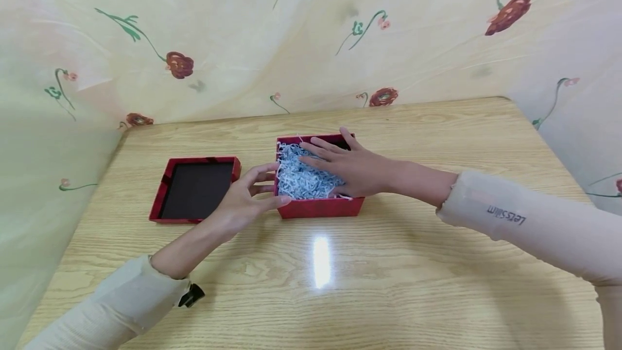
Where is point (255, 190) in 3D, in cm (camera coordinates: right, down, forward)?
(-8.4, 2.9, 40.8)

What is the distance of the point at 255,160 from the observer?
53.2 centimetres

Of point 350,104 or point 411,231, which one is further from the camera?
point 350,104

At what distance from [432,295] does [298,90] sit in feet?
1.69

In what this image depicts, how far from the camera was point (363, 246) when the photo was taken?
0.41 metres

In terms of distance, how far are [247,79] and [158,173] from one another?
31.9cm

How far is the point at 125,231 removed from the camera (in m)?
0.47

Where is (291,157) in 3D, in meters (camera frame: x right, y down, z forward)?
(-0.023, -0.037, 0.441)

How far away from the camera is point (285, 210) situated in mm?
407

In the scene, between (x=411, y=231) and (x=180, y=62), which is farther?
(x=180, y=62)

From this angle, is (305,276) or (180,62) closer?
(305,276)

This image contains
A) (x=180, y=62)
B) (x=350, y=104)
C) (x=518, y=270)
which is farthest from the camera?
(x=350, y=104)

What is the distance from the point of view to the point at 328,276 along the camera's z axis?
388mm

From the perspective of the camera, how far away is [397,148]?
51.6 centimetres

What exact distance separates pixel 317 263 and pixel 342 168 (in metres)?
0.19

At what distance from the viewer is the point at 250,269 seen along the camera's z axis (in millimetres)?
406

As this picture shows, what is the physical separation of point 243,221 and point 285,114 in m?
0.39

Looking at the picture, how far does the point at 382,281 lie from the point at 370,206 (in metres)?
0.14

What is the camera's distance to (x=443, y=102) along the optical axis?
1.890 feet

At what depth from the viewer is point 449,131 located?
1.733 ft

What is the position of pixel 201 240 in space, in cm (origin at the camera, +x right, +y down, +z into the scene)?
(-12.8, 9.2, 29.2)

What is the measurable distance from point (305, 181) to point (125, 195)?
41.7cm

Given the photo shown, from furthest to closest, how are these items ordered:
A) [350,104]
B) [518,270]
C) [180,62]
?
[350,104] → [180,62] → [518,270]
